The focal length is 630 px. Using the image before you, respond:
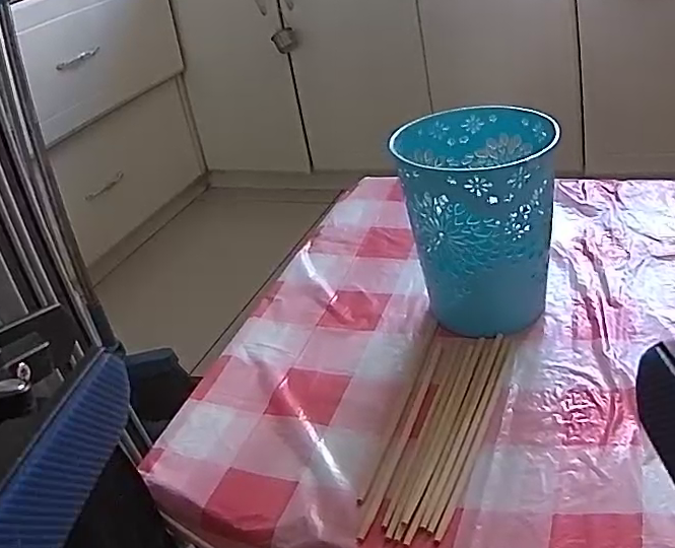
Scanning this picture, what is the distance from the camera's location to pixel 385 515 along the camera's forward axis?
35.8 centimetres

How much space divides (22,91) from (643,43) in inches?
51.49

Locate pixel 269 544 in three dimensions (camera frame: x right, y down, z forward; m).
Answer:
(-0.043, 0.166, 0.354)

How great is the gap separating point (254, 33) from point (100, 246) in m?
0.701

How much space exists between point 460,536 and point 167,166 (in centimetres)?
160.4

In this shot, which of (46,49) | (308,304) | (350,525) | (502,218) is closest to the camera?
(350,525)

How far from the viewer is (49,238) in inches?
25.80

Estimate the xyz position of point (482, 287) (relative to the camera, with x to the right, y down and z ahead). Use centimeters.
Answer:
(10.5, 1.1, 44.6)

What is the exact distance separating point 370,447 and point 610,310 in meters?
0.221

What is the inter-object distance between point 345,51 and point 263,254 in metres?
0.567

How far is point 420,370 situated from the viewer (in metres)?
0.460

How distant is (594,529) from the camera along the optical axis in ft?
1.022

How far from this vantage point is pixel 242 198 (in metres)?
1.714

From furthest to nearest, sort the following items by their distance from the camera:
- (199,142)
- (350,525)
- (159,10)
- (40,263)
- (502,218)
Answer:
(199,142)
(159,10)
(40,263)
(502,218)
(350,525)

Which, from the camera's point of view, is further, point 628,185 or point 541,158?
point 628,185

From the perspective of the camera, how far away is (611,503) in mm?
322

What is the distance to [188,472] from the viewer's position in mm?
401

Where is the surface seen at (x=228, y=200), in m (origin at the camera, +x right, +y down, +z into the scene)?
(-0.304, -0.201, 1.716)

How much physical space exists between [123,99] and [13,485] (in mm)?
1591

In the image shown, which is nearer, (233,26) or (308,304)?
(308,304)

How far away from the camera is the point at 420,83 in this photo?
153.5 centimetres

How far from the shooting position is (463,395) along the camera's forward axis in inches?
16.83

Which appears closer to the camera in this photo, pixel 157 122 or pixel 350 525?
pixel 350 525
